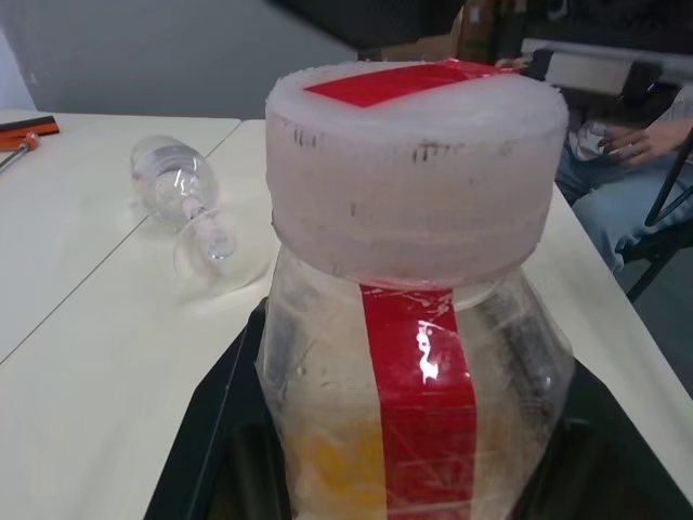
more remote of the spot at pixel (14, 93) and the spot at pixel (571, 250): The spot at pixel (14, 93)
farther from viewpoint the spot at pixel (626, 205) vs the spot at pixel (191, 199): The spot at pixel (626, 205)
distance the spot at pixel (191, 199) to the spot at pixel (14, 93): 0.630 metres
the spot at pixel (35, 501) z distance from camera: 0.191 metres
